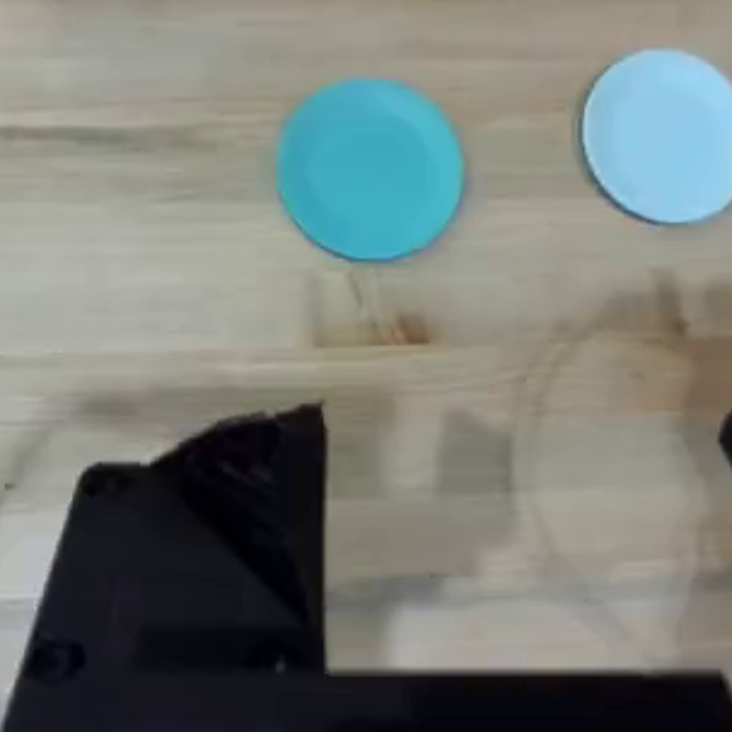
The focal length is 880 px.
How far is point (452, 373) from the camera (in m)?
0.537
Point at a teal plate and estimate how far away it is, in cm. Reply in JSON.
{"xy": [370, 170], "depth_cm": 54.1}
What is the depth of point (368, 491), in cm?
52.4
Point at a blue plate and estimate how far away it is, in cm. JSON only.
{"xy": [670, 134], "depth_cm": 56.5}
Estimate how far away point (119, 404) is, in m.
0.513
